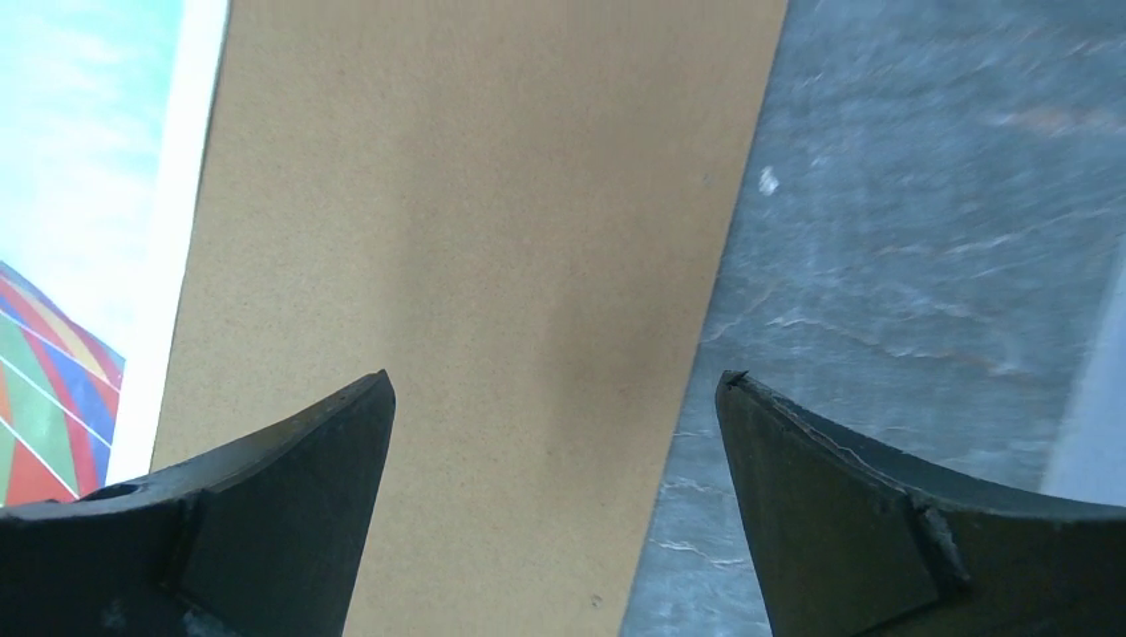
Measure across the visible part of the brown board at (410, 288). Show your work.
Real size ≈ 21.4 cm
Endpoints: (190, 248), (696, 340)
Size in pixels = √((696 - 190)² + (340 - 248)²) = 514 px
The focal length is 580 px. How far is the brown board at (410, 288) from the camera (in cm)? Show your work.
Depth = focal length · real size / size in pixels = 580 · 21.4 / 514 = 24.1 cm
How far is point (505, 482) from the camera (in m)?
0.242
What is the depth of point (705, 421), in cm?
24.2
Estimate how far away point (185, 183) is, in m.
0.235
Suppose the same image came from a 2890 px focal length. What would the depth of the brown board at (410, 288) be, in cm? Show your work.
Depth = focal length · real size / size in pixels = 2890 · 21.4 / 514 = 120.3 cm
